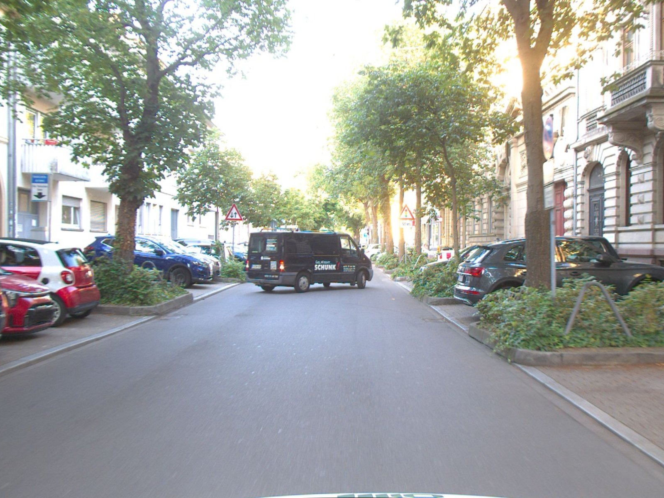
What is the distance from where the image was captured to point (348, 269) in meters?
23.8

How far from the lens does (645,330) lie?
9.70 meters

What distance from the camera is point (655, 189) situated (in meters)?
18.8

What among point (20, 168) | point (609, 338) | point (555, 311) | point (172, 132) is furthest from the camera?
point (20, 168)

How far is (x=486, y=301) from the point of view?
11.5 meters

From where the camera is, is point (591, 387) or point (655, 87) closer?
point (591, 387)

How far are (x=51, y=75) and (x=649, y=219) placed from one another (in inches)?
631

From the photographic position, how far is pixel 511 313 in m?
10.8

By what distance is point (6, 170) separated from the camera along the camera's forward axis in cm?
2209

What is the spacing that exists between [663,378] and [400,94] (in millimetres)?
13118

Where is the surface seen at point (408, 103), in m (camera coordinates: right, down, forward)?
(2.29, -4.16, 20.00)

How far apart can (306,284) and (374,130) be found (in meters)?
5.79

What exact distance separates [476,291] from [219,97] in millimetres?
8494

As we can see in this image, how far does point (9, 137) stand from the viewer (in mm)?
22275

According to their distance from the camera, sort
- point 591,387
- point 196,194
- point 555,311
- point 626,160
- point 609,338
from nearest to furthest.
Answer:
point 591,387 < point 609,338 < point 555,311 < point 626,160 < point 196,194

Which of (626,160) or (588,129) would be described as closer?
(626,160)

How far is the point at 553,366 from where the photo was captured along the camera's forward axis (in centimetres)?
860

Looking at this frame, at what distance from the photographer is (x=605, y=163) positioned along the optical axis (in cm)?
2231

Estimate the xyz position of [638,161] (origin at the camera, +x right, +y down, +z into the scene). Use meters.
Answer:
(9.08, -2.47, 19.49)

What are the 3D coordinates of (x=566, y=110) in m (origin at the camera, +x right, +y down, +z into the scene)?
(9.11, -5.13, 25.70)

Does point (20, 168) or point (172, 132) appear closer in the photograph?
point (172, 132)

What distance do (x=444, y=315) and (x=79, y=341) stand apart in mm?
8079

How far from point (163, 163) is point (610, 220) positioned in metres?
14.5
